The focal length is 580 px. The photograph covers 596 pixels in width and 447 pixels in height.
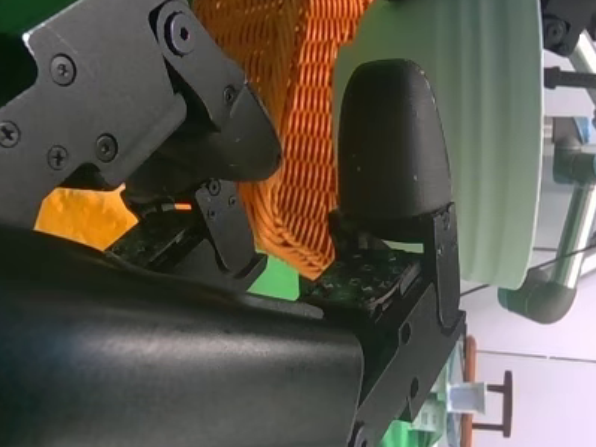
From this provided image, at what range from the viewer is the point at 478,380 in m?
2.011

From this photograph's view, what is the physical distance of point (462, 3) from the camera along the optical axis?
0.818ft

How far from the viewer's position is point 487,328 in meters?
2.002

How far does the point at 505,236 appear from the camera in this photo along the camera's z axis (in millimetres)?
260

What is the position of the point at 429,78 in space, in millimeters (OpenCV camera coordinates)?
(58, -65, 252)

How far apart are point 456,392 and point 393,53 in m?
0.753

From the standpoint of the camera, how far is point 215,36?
0.334 m

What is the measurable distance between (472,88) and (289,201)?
22.0 centimetres

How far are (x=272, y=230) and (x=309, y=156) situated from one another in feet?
0.542

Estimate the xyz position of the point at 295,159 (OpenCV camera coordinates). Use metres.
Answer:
(-0.001, -0.050, 0.452)

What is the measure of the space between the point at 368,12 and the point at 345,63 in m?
0.028

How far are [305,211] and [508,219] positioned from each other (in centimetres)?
20.9

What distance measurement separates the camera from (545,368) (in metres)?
1.929

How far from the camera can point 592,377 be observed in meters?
1.883

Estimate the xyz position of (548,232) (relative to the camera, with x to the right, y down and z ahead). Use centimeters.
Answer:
(85.7, 3.2, 190.5)

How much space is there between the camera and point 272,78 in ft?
0.966

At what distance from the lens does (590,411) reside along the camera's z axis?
1839 millimetres
